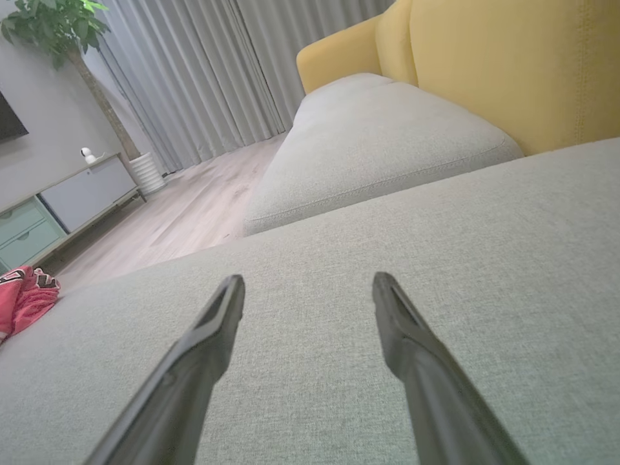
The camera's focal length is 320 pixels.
**Along the viewing direction, how far away is the TV cabinet at pixel (x=18, y=214)? Write numbers in words.**
one hundred eighty-six centimetres

**Please tell me whether the potted plant at pixel (x=64, y=39) or the surface at (x=162, y=344) is farther from the camera.**
the potted plant at pixel (x=64, y=39)

**Estimate depth: the surface at (x=459, y=446). Write numbers in words.**
five centimetres

**If you measured from the camera, would the surface at (x=369, y=223) or the surface at (x=73, y=414) be closer?**
the surface at (x=73, y=414)

**What's the depth to the surface at (x=243, y=393)? Write numbers in words.**
twenty-one centimetres

**The surface at (x=45, y=153) is how far from the camera? Write numbers in words.**
two hundred fifty-one centimetres

**What's the camera's distance to the surface at (x=475, y=204)? Write numbers in words.**
thirty-three centimetres

**Measure how far the TV cabinet at pixel (x=18, y=214) and the potted plant at pixel (x=64, y=39) are from each other. Write numbers in words.**
one hundred seventy-eight centimetres

